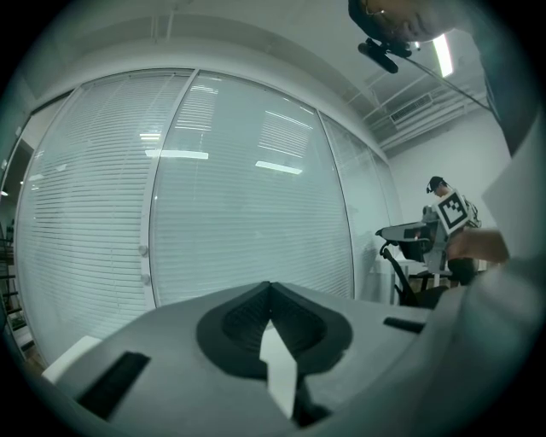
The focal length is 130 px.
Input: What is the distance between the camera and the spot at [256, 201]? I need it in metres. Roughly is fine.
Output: I'd estimate 0.54 metres.
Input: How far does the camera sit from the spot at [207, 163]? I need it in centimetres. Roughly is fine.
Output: Looks like 47 centimetres.
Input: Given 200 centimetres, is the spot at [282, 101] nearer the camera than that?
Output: Yes.
